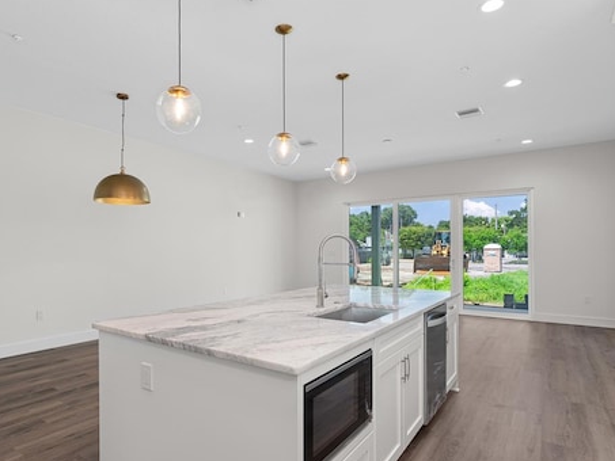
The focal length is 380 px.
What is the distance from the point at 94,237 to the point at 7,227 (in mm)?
1025

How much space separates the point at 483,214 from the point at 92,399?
6.74 m

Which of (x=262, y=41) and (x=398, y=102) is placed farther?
(x=398, y=102)

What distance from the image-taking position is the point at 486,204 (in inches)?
286

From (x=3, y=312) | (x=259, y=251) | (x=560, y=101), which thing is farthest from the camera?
(x=259, y=251)

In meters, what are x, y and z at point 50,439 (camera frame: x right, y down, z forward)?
(-1.67, 1.36, 2.23)

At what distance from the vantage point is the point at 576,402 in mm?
3314

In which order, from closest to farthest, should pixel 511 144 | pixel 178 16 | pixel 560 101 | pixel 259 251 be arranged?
pixel 178 16 → pixel 560 101 → pixel 511 144 → pixel 259 251

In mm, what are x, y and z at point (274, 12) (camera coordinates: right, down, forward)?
(-234, -1453, 2614)

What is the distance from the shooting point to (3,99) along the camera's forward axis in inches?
150

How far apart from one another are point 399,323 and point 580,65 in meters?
3.14

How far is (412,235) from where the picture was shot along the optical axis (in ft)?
25.8

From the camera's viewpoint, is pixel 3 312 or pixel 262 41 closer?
pixel 262 41

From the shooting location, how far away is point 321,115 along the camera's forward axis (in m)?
4.70

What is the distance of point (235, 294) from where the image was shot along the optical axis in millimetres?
7312

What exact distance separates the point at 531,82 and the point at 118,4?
12.2ft

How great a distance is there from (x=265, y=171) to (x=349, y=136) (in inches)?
111

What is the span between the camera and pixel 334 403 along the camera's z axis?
151 centimetres

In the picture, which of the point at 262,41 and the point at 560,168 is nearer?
the point at 262,41

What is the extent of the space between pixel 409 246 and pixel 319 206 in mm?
2158

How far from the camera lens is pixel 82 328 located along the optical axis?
181 inches

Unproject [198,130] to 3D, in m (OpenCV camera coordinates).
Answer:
(-1.50, -1.36, 5.13)

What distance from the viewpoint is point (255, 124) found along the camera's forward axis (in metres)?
4.93
